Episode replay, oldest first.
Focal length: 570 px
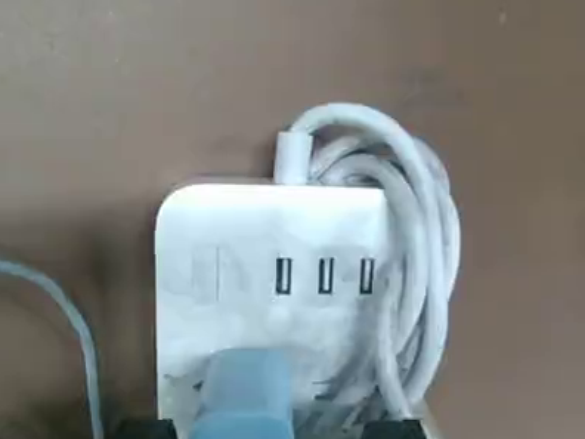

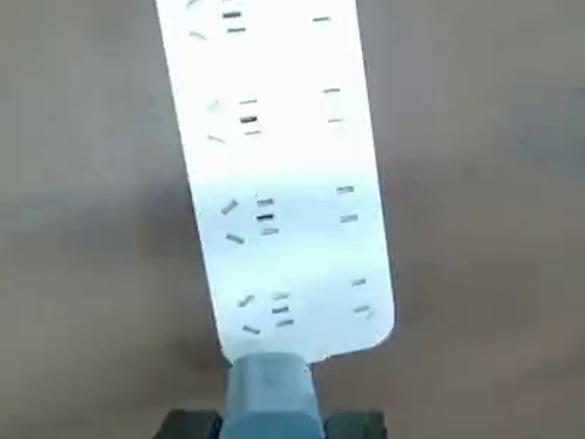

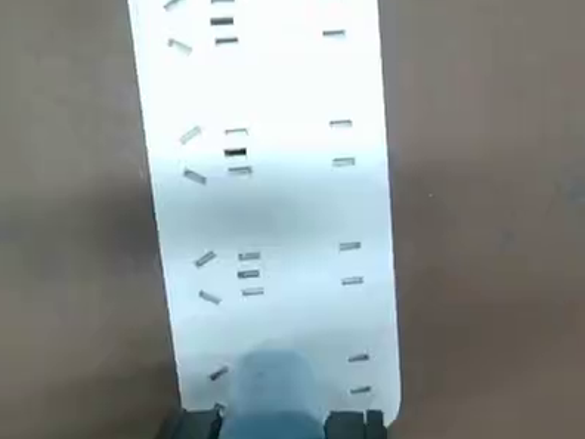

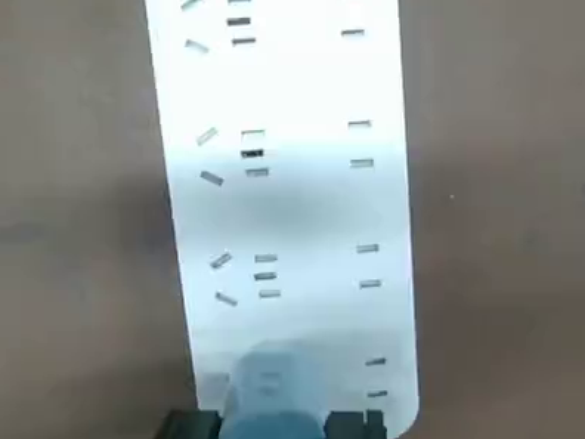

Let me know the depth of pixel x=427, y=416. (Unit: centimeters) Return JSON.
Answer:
{"answer_cm": 22.9}
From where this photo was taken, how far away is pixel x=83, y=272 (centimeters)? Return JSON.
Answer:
{"answer_cm": 21.4}
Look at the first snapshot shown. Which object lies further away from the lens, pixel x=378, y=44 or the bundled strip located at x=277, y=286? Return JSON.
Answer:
{"answer": "pixel x=378, y=44"}
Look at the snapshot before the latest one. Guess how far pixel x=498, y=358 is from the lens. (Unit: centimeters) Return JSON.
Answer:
{"answer_cm": 23.3}
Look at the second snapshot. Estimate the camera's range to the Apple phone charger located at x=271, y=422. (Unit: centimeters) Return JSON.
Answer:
{"answer_cm": 13.1}
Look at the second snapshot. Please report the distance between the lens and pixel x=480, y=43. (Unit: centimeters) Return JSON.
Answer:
{"answer_cm": 27.2}
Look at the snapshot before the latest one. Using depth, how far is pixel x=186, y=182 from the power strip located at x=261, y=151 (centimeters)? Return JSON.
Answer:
{"answer_cm": 2.7}
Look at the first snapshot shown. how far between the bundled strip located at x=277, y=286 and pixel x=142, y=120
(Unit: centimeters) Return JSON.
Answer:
{"answer_cm": 7.2}
